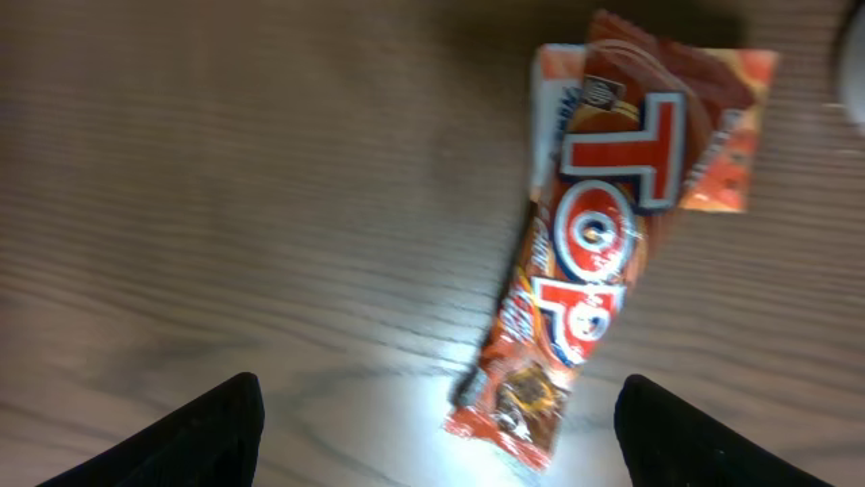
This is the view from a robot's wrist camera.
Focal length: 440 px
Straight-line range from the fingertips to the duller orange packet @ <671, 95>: 108 mm.
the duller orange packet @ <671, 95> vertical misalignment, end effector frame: Up 55 mm.
